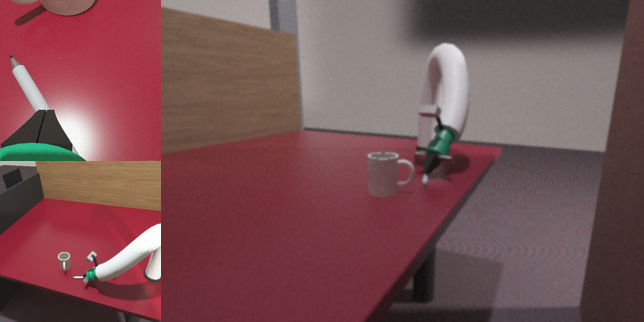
(1) Say the depth of the spot at (x=149, y=141).
Solution: Around 15.6 centimeters.
(2) What's the depth of the spot at (x=110, y=94) in this frame?
Solution: Looks like 16.8 centimeters.
(3) please estimate depth for the spot at (x=135, y=105)
Solution: Depth: 16.6 centimeters.
(4) Compute the norm of the vector from the spot at (x=149, y=141) to the spot at (x=135, y=105).
Solution: Looks like 2.9 centimeters.
(5) What's the depth to the spot at (x=10, y=107)?
Solution: It's roughly 16.0 centimeters from the lens.
(6) From where this photo was taken, how far away is the spot at (x=121, y=2)?
Solution: Somewhere near 20.8 centimeters.
